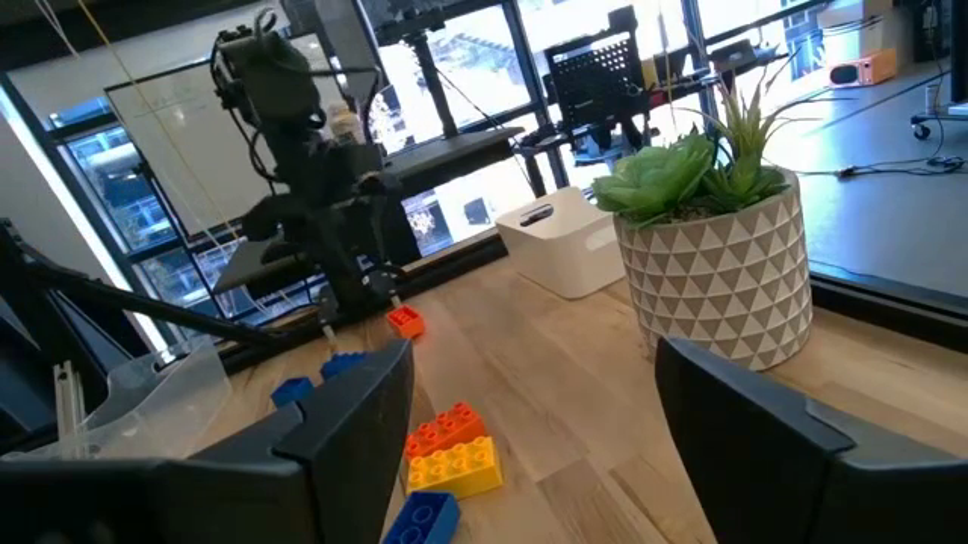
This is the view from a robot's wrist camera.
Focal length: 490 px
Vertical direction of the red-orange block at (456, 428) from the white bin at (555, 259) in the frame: down
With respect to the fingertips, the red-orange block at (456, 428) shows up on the left side of the frame.
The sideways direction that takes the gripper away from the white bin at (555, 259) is left.
